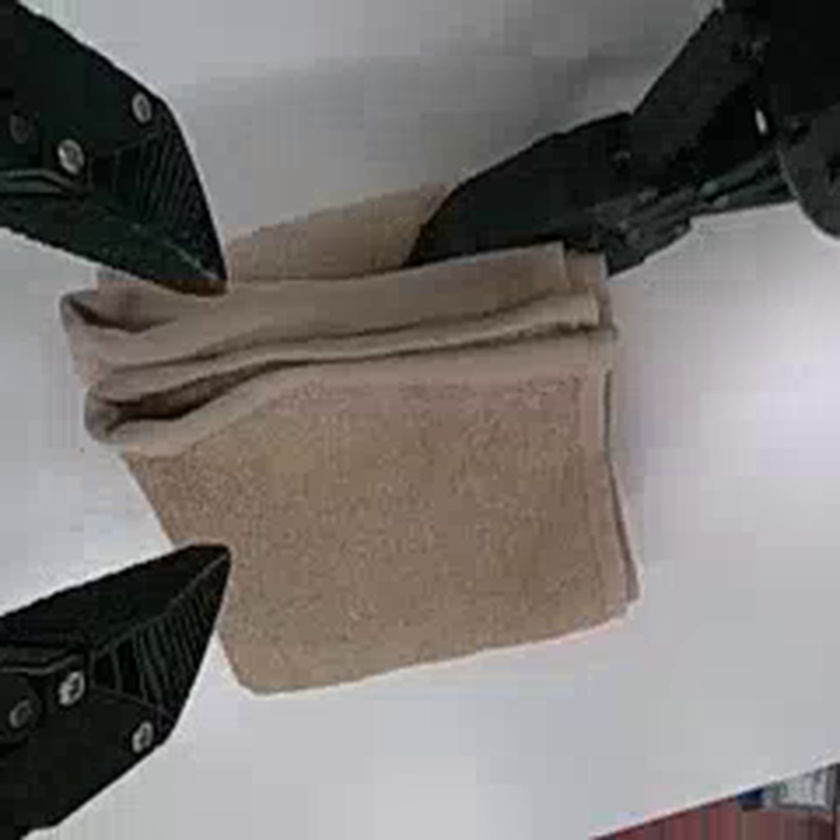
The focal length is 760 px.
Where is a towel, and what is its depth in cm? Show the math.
Position in the image: (348, 411)
Opposite edges: (142, 487), (608, 387)
Apparent size = sqrt((608 - 142)^2 + (487 - 387)^2) = 477 px
Actual size ≈ 16.8 cm
Distance = focal length * actual size / apparent size = 760 * 16.8 / 477 = 26.8 cm
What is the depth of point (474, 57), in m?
0.247
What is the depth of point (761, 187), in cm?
22.0
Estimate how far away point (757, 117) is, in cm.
20.6
